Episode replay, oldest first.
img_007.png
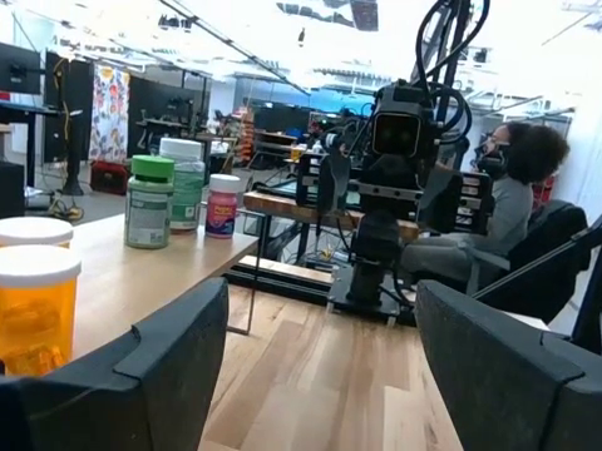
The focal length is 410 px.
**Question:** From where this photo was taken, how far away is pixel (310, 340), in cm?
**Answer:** 60.6

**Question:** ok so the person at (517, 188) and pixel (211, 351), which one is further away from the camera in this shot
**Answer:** person at (517, 188)

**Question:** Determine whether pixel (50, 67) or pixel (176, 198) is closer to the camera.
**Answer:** pixel (176, 198)

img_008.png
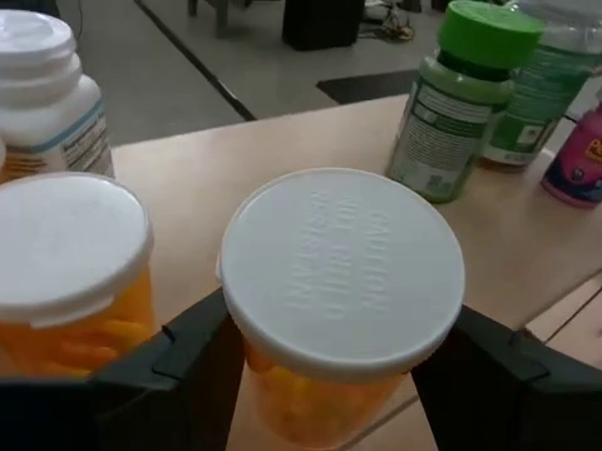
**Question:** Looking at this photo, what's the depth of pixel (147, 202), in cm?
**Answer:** 20.9

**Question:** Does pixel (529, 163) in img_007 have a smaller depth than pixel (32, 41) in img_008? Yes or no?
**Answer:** No.

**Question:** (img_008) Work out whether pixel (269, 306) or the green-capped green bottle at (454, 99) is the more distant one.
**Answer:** green-capped green bottle at (454, 99)

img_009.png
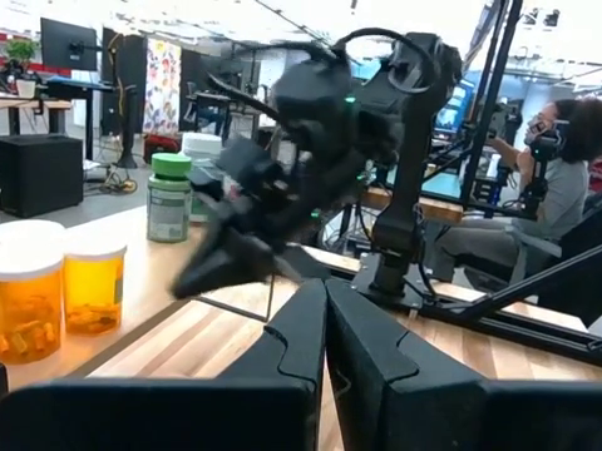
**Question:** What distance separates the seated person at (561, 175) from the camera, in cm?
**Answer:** 165.3

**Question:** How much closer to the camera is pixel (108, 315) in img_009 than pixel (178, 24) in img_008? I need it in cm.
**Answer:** 276.4

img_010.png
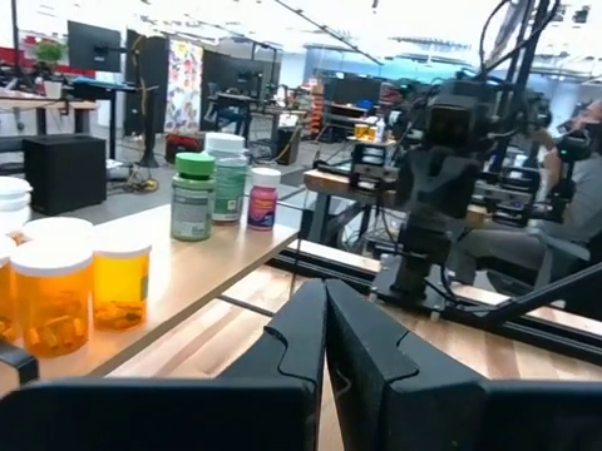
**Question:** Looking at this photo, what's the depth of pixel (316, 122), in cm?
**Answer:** 497.4

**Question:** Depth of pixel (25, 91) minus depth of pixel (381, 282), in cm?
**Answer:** 253.9

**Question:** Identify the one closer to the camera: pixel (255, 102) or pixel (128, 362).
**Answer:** pixel (128, 362)

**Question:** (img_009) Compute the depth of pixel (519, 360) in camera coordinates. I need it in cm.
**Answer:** 62.2

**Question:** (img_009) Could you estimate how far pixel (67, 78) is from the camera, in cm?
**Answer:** 368.2

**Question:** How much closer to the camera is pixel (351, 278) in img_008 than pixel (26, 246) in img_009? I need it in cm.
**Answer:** 18.2

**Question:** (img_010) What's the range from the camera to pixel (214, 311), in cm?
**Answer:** 61.8

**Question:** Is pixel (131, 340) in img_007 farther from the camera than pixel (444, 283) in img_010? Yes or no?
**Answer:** No.

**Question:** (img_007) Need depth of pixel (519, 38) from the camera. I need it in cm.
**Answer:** 447.5

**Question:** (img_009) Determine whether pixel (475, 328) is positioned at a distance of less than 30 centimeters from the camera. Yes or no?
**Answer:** No.

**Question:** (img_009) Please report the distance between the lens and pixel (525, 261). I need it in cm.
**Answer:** 177.4

